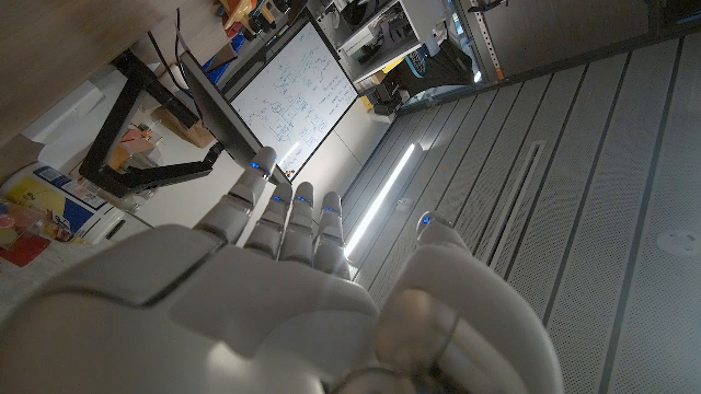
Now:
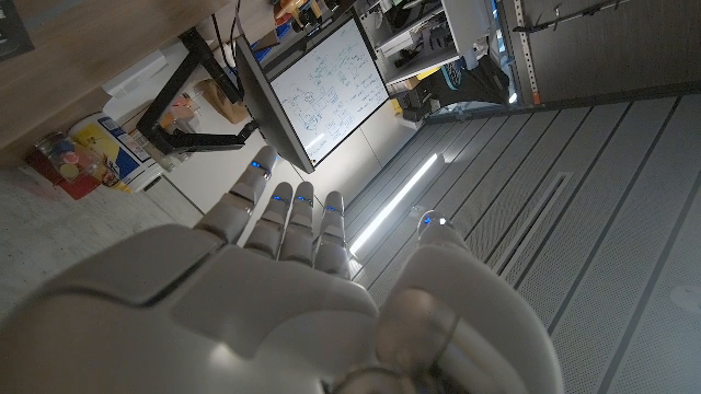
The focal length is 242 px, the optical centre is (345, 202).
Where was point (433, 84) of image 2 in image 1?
[399, 76]
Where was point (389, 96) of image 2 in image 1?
[358, 94]
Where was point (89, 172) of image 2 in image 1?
[33, 232]
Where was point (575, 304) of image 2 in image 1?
[571, 269]
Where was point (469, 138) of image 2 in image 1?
[442, 123]
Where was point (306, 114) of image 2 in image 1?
[276, 125]
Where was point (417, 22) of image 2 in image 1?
[375, 16]
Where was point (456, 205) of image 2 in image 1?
[440, 191]
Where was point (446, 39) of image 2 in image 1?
[405, 30]
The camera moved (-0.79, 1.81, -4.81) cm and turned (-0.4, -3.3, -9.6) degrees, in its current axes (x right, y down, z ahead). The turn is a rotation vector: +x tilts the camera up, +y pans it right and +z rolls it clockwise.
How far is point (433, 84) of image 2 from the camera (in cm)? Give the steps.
Match in image 1: (399, 76)
Lens distortion: small, but non-square pixels can throw off triangulation
Estimated depth ≈ 259.8 cm
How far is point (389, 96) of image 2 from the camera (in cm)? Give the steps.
Match in image 1: (358, 94)
Lens distortion: small, but non-square pixels can throw off triangulation
Estimated depth ≈ 257.1 cm
